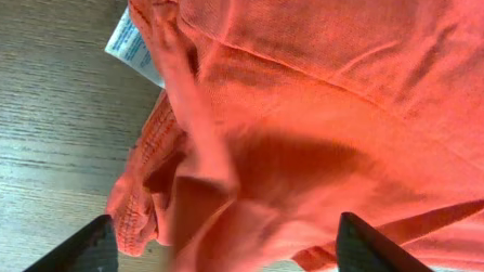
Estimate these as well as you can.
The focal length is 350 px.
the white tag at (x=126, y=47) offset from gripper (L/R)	4.5cm to the left
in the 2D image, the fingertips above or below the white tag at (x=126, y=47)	below
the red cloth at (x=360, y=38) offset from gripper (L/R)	4.9cm to the right
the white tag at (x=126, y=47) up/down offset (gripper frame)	2.8cm up
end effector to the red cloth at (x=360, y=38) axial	5.8cm
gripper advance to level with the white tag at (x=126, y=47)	8.2cm
